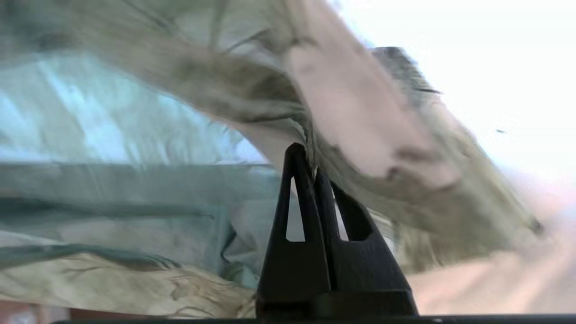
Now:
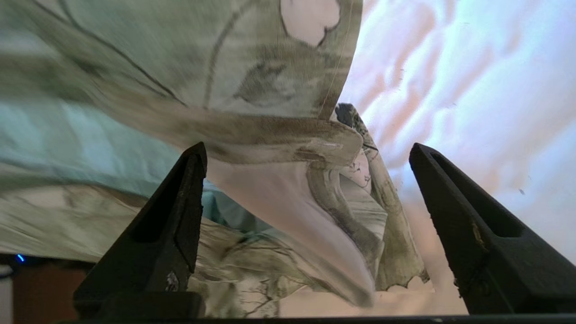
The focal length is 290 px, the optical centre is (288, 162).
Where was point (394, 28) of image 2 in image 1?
out of view
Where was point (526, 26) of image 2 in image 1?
out of view
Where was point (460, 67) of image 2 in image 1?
out of view
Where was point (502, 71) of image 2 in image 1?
out of view
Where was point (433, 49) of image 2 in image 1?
out of view
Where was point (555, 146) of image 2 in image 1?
out of view
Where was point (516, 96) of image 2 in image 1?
out of view
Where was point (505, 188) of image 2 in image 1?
out of view
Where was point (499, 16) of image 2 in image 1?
out of view
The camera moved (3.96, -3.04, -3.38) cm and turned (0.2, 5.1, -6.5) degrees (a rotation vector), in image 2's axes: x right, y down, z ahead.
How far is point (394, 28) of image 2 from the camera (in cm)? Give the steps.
Same point in image 1: out of view, so can't triangulate
Depth by eye ~ 26.7 cm
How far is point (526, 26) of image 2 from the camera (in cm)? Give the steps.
Same point in image 1: out of view, so can't triangulate
Depth by eye ~ 19.8 cm
